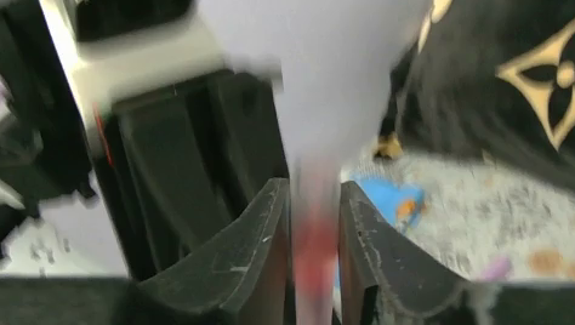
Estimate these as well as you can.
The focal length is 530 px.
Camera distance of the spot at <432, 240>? 70.2 cm
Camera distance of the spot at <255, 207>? 12.4 cm
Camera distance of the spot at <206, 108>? 19.2 cm
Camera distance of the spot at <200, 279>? 8.5 cm
